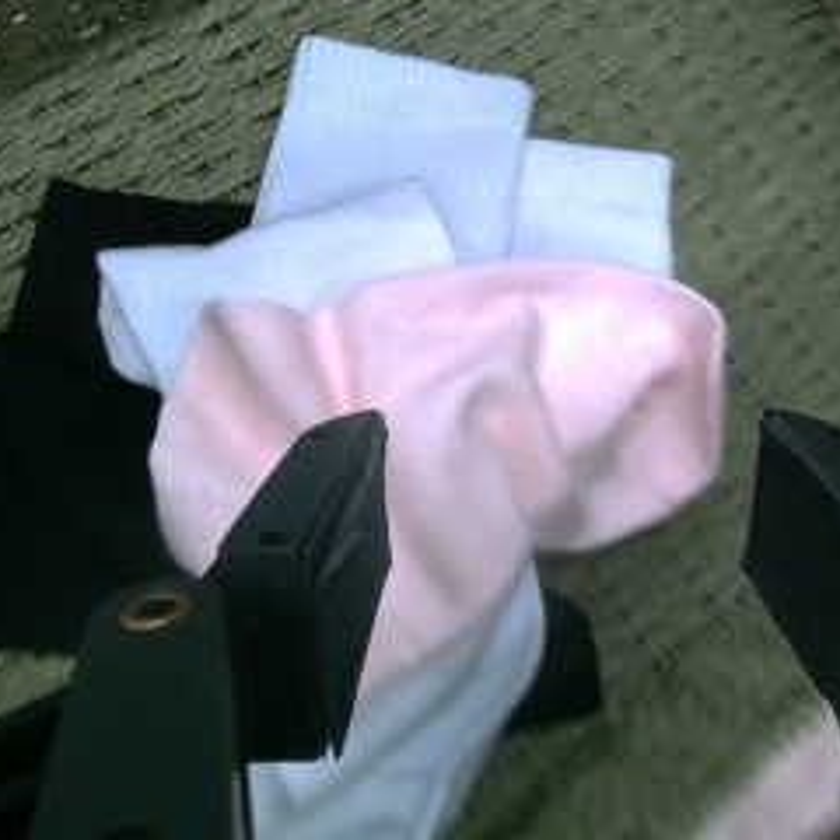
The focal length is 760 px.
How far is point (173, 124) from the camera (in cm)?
21.5
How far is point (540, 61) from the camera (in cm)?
24.4
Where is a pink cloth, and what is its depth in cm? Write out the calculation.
Pixel: (537, 369)
Edges: (419, 277), (472, 620)
Size in pixels = √((472 − 419)² + (620 − 277)²) = 347 px
Physical size ≈ 8.4 cm
Depth = focal length × physical size ÷ size in pixels = 760 × 8.4 ÷ 347 = 18.4 cm
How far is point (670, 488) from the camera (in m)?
0.21
